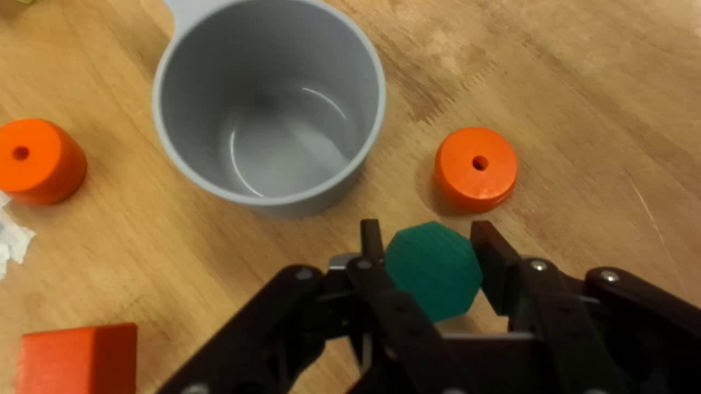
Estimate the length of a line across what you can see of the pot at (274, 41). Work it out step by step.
Actual size ≈ 8.4 cm
Opposite edges: (151, 108), (385, 108)
Size in the image = 385 − 151 = 234 px
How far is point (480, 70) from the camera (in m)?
0.217
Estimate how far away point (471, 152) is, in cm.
18.4
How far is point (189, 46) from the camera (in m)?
0.155
